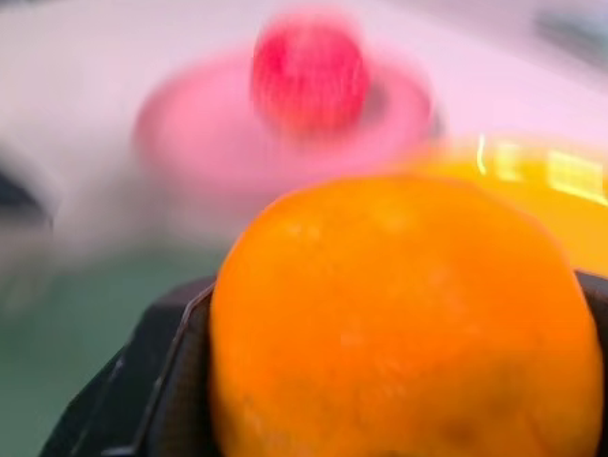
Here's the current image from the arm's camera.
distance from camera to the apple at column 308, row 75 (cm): 32.2
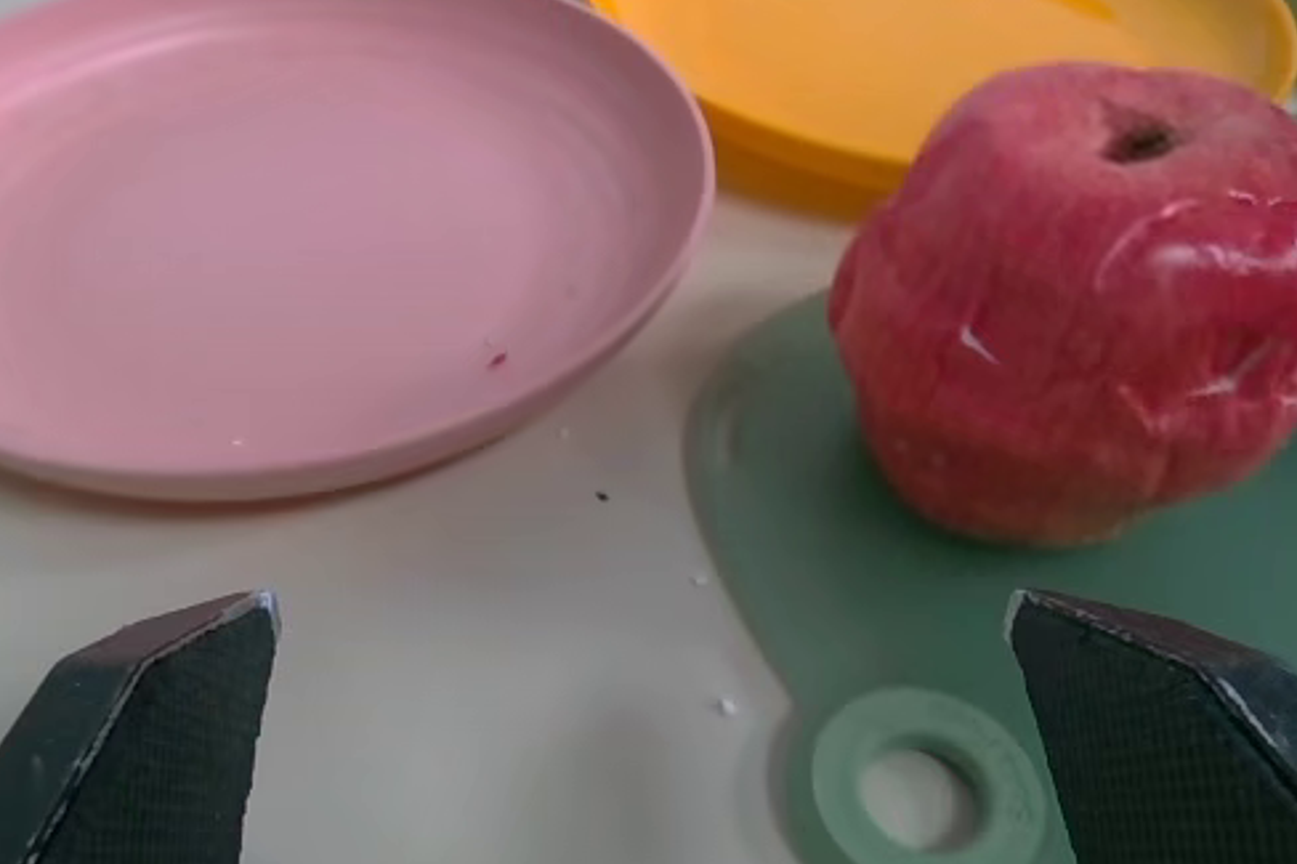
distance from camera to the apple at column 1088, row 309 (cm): 14.4
